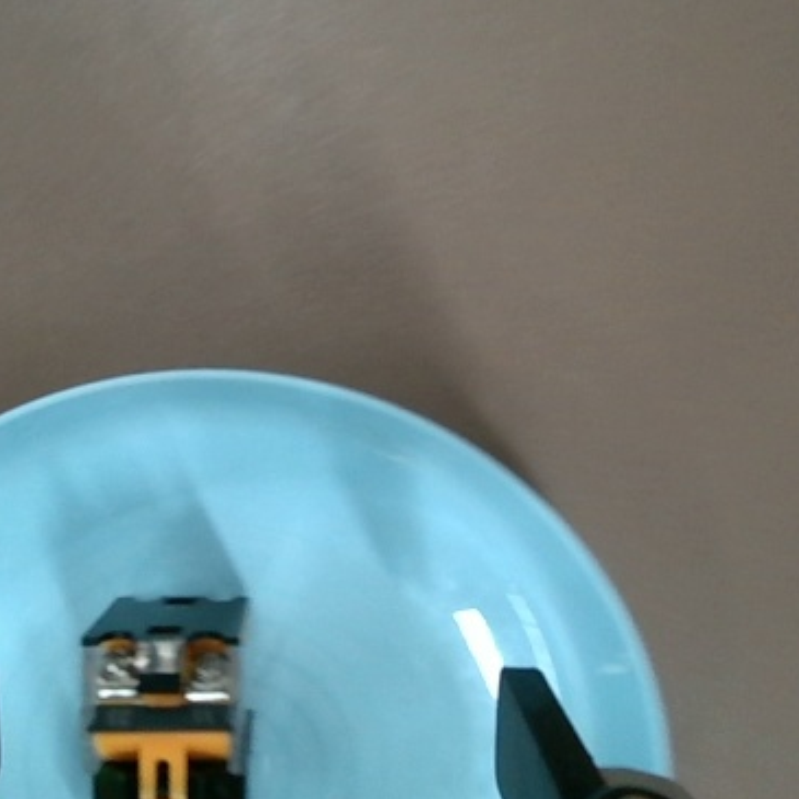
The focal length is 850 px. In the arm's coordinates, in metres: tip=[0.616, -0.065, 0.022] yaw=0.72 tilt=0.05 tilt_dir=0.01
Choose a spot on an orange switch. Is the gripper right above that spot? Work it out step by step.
Orange switch: pixel (167, 743)
Going straight down, the gripper lands at: (246, 713)
Error right in the image ≈ -0.014 m
Error up in the image ≈ 0.001 m
Image right, in the arm's axes = (cos(yaw), sin(yaw)) = (cos(0.72), sin(0.72)) = (0.752, 0.659)
Image up, in the arm's axes = (-sin(yaw), cos(yaw)) = (-0.659, 0.752)
Move = error right × image right + error up × image up = -0.014 × (0.752, 0.659) + 0.001 × (-0.659, 0.752) = (-0.011, -0.008) m
Target = tip + move = (0.616, -0.065) + (-0.011, -0.008) = (0.605, -0.073) m
Length of the move = √((-0.011)² + (-0.008)²) = 0.014 m
Lined up (within 0.02 m)? 0.014 < 0.02, so yes
